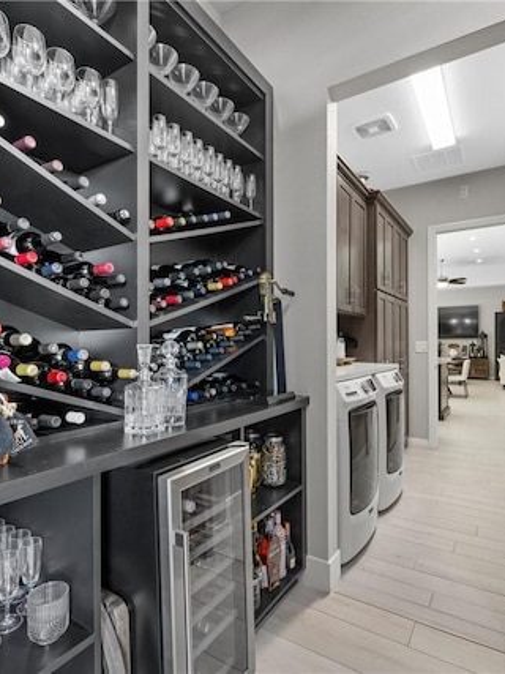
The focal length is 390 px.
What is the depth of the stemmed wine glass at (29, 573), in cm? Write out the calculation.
Endpoints: (23, 535), (23, 614)
Real size ≈ 21.0 cm
Size in pixels = 614 − 535 = 79 px
Depth = focal length × real size ÷ size in pixels = 390 × 21.0 ÷ 79 = 103.7 cm
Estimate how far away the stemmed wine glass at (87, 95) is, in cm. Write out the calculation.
Endpoints: (89, 66), (84, 119)
Real size ≈ 18.8 cm
Size in pixels = √((89 − 84)² + (119 − 66)²) = 53 px
Depth = focal length × real size ÷ size in pixels = 390 × 18.8 ÷ 53 = 138.3 cm
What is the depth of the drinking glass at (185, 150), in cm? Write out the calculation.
Endpoints: (187, 131), (185, 174)
Real size ≈ 19.4 cm
Size in pixels = √((187 − 185)² + (174 − 131)²) = 43 px
Depth = focal length × real size ÷ size in pixels = 390 × 19.4 ÷ 43 = 176.0 cm
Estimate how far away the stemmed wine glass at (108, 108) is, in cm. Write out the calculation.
Endpoints: (110, 77), (109, 132)
Real size ≈ 20.0 cm
Size in pixels = √((110 − 109)² + (132 − 77)²) = 55 px
Depth = focal length × real size ÷ size in pixels = 390 × 20.0 ÷ 55 = 141.8 cm
